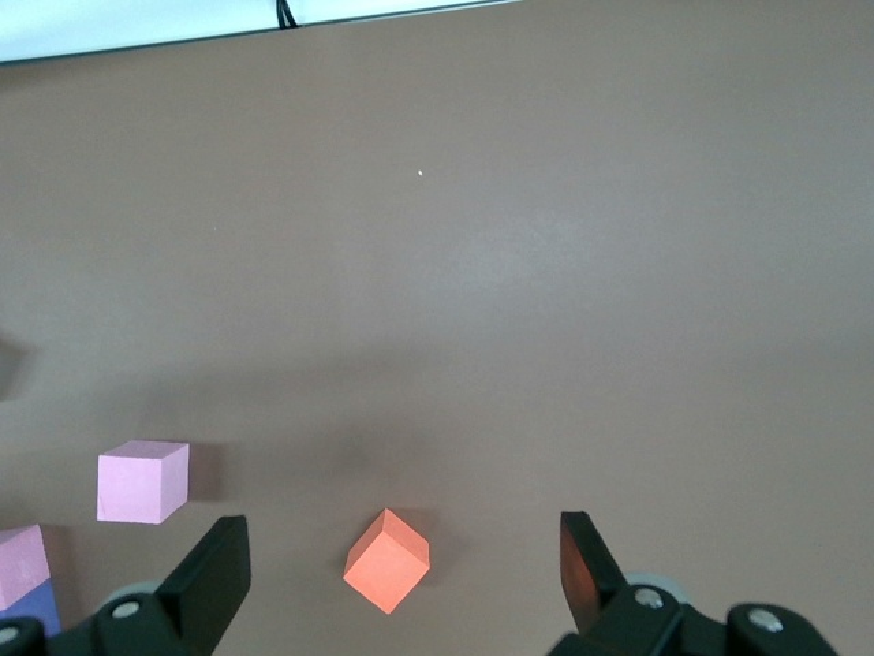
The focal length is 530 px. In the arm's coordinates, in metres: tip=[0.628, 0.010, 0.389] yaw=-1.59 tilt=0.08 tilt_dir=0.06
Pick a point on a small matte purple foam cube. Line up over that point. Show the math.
Small matte purple foam cube: pixel (141, 474)
Going straight down, the gripper lands at: (429, 375)
Offset right in the image ≈ -0.273 m
Offset up in the image ≈ -0.084 m
Image right, in the arm's axes = (cos(yaw), sin(yaw)) = (cos(-1.59), sin(-1.59)) = (-0.019, -1.000)
Image up, in the arm's axes = (-sin(yaw), cos(yaw)) = (1.000, -0.019)
Move = offset right · image right + offset up · image up = -0.273 · (-0.019, -1.000) + (-0.084) · (1.000, -0.019) = (-0.079, 0.275) m
Target = tip + move = (0.628, 0.010) + (-0.079, 0.275) = (0.549, 0.285) m
Distance to move = √((-0.079)² + 0.275²) = 0.286 m
Lined up before the move (within 0.02 m)? 0.286 ≥ 0.02, so no
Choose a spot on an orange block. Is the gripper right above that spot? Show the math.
Orange block: pixel (389, 561)
Going straight down, the gripper lands at: (429, 375)
Offset right in the image ≈ -0.040 m
Offset up in the image ≈ -0.171 m
Image right, in the arm's axes = (cos(yaw), sin(yaw)) = (cos(-1.59), sin(-1.59)) = (-0.019, -1.000)
Image up, in the arm's axes = (-sin(yaw), cos(yaw)) = (1.000, -0.019)
Move = offset right · image right + offset up · image up = -0.040 · (-0.019, -1.000) + (-0.171) · (1.000, -0.019) = (-0.170, 0.043) m
Target = tip + move = (0.628, 0.010) + (-0.170, 0.043) = (0.458, 0.053) m
Distance to move = √((-0.170)² + 0.043²) = 0.175 m
Lined up (within 0.02 m)? 0.175 ≥ 0.02, so no
